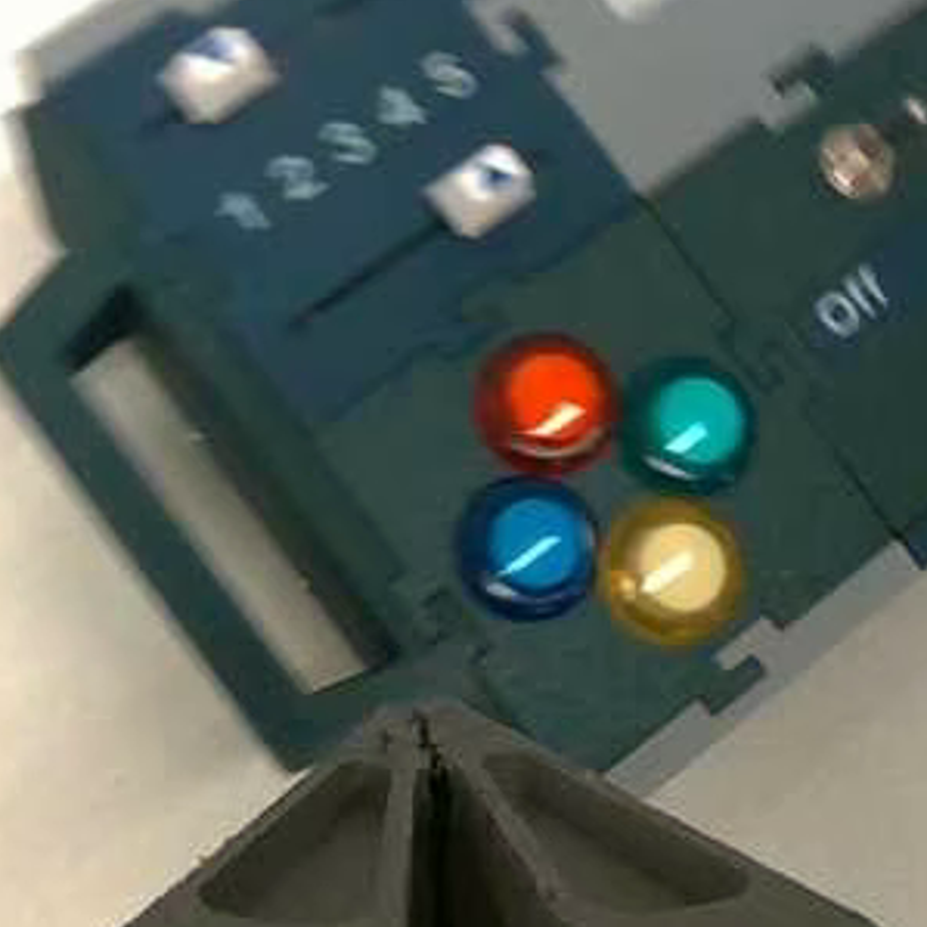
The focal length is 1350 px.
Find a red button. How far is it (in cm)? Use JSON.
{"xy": [547, 401], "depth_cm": 30.1}
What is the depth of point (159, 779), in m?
0.375
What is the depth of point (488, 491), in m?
0.303
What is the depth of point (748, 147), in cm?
32.4
